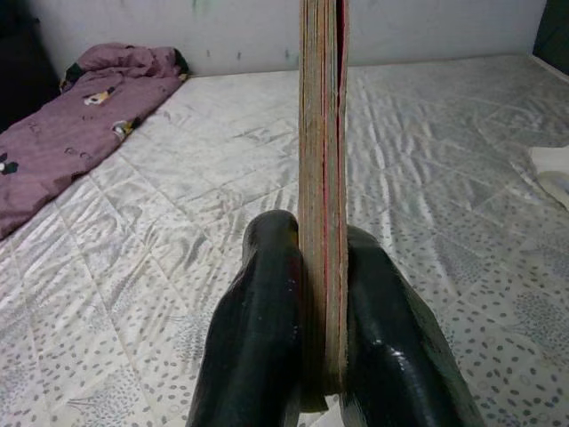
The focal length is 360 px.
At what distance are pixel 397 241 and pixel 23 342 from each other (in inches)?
23.15

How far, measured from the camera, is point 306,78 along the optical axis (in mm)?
82

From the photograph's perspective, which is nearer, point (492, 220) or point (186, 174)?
point (492, 220)

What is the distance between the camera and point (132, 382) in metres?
0.45

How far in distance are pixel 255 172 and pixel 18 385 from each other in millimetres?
546

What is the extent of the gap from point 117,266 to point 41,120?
0.84 meters

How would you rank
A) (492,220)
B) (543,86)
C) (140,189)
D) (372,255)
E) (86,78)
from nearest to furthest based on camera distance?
(372,255) < (492,220) < (140,189) < (543,86) < (86,78)

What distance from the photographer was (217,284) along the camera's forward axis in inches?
22.18

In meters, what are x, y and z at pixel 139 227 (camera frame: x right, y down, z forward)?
(-0.285, 0.030, 0.708)

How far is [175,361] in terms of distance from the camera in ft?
1.54

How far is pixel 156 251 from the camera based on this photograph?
25.33 inches

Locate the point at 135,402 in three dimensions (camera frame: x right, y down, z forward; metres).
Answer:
(-0.179, 0.229, 0.432)

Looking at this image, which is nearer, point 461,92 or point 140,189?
point 140,189

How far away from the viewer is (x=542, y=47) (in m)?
1.17

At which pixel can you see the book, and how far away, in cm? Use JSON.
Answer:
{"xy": [323, 177], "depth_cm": 7.3}

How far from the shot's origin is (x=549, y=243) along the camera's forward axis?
56.7cm

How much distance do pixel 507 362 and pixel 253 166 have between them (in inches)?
23.85

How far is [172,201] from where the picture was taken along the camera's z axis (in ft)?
2.51
